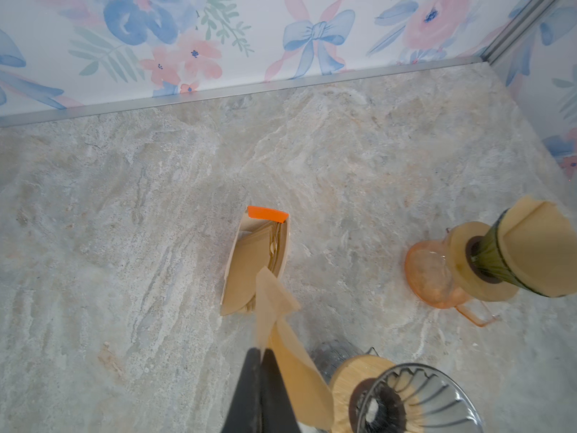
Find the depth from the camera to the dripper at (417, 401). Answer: Looks like 0.242 metres.
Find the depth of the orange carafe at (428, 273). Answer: Looks like 0.388 metres.
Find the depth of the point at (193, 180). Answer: Looks like 0.414 metres.
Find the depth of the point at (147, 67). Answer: Looks like 0.425 metres.
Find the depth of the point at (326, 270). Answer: Looks like 0.408 metres.
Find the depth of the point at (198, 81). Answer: Looks like 0.486 metres.
